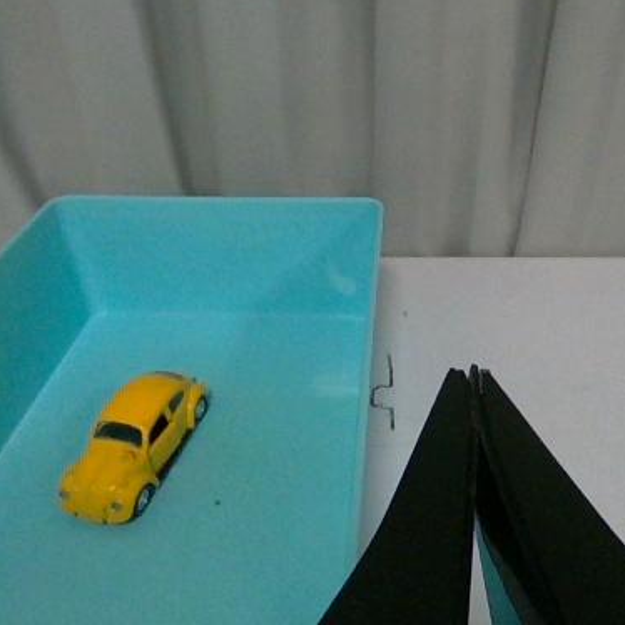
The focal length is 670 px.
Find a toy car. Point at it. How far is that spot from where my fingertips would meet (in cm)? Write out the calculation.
Where the fingertips would meet: pixel (454, 374), depth ≈ 10.2 cm
Toy car: pixel (141, 428), depth ≈ 37.0 cm
Forward = object depth − fingertip depth = 37.0 − 10.2 = 26.8 cm
Right of the fingertips ≈ -15.1 cm
Down from the fingertips ≈ 8.7 cm
Straight-line distance = √(forward² + right² + down²) = √(26.8² + (-15.1)² + 8.7²) = 32.0 cm
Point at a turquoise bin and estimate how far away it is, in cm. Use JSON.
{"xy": [67, 333], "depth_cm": 48.4}
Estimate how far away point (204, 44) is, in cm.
48.0
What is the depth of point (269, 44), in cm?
47.7
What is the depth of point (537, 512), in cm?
7.0
